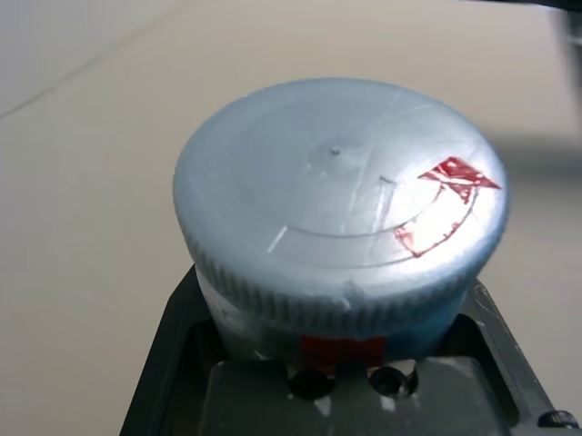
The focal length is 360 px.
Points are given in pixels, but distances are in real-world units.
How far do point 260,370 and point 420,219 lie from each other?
0.038 metres

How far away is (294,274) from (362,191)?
2.0 cm

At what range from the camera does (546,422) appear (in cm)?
6.1

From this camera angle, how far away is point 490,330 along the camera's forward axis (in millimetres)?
75

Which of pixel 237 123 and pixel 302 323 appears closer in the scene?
pixel 302 323

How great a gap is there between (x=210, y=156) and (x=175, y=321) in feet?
0.128

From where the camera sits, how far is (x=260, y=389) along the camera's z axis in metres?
0.060

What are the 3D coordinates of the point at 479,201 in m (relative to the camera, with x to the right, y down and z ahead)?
(0.033, -0.003, 0.062)

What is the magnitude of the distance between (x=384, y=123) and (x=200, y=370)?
0.224ft

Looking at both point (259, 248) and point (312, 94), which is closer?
point (259, 248)

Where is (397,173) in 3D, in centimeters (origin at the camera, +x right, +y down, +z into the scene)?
(2.0, -0.9, 6.7)

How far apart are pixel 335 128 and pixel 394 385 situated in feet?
0.166

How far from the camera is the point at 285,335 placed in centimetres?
6.1

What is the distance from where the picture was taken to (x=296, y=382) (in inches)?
2.43

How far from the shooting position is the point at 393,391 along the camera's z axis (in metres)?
0.062

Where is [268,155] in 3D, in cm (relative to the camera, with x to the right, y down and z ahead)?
(-0.5, -1.3, 7.1)

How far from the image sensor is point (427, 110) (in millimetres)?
78

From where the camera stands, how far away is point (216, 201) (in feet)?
0.210

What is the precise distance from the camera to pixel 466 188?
0.064 meters

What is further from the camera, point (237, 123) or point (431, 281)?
point (237, 123)
